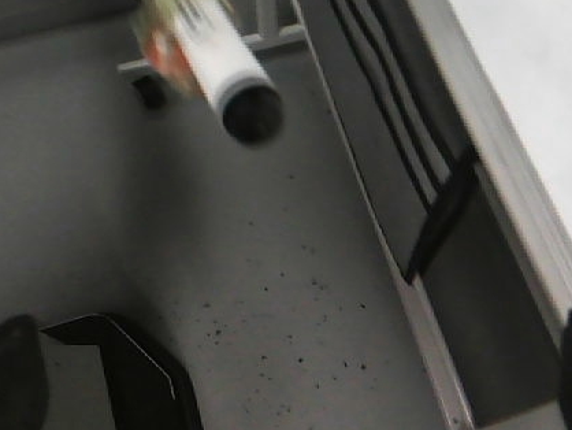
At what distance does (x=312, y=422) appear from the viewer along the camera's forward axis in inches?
40.90

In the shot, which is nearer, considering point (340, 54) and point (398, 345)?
point (340, 54)

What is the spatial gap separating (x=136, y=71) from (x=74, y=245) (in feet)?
1.152

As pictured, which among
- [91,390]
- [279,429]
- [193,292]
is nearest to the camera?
[91,390]

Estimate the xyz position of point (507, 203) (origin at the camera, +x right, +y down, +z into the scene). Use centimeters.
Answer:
(9.9, -0.5, 29.9)

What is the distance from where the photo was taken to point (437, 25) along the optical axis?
33.3 cm

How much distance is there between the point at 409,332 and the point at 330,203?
0.839 ft

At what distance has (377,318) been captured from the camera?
1.097 meters

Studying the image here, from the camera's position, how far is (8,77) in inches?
50.68

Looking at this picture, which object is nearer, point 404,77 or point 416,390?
point 404,77

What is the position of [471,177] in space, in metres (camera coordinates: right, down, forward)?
(0.128, -0.026, 0.458)

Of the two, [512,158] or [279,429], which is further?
[279,429]

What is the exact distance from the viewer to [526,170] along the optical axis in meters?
0.297

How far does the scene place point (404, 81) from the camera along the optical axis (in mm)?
500

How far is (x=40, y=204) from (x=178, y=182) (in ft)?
0.783

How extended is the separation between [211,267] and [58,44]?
0.559 meters

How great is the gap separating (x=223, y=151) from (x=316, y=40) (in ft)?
1.673

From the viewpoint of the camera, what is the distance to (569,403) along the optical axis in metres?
0.111

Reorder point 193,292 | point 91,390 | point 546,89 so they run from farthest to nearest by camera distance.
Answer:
1. point 193,292
2. point 91,390
3. point 546,89

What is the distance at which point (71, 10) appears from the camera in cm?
127.2

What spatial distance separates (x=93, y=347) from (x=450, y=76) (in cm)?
70.6

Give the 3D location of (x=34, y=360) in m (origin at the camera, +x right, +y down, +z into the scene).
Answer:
(-0.039, 0.023, 0.108)

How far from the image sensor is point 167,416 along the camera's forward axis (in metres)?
0.944
